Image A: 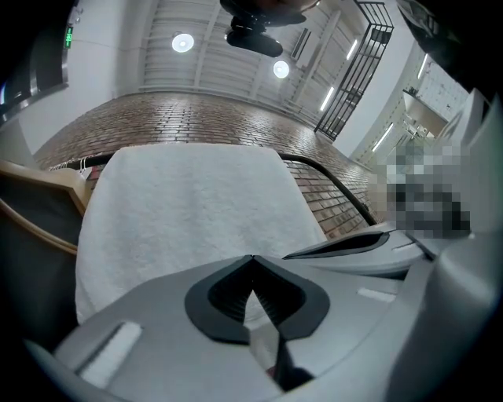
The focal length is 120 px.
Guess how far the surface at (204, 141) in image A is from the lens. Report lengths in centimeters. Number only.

69.3

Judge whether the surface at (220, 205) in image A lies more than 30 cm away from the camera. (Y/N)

N

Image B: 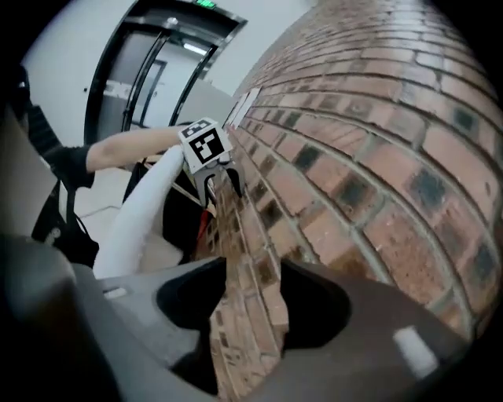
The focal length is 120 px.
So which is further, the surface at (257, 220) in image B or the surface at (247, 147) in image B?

surface at (247, 147) in image B

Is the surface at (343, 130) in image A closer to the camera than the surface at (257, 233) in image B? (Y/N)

N

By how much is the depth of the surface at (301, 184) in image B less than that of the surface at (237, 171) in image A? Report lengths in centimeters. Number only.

3.7

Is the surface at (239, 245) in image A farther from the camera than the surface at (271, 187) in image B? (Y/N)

N

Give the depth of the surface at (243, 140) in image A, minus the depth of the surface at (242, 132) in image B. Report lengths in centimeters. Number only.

37.7

